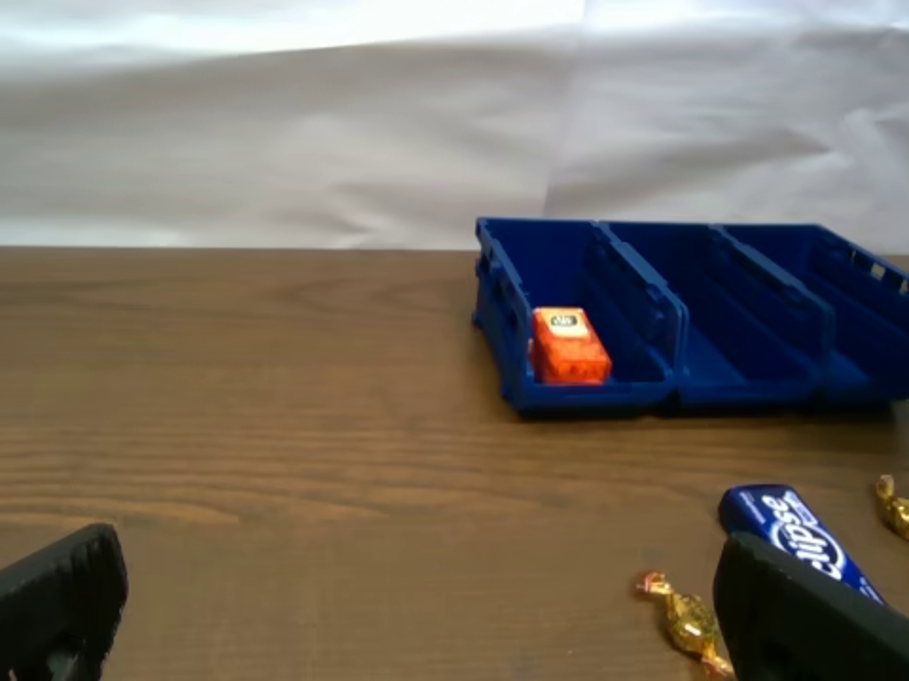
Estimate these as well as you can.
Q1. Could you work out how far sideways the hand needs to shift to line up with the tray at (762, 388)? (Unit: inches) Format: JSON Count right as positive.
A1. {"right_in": 8.4}

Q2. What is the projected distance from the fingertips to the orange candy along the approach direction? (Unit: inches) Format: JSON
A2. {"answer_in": 11.4}

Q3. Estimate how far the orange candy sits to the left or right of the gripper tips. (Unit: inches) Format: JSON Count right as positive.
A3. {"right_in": 3.4}

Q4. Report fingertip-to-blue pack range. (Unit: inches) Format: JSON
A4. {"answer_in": 11.1}

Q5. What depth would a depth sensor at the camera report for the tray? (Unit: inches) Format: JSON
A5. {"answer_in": 15.6}

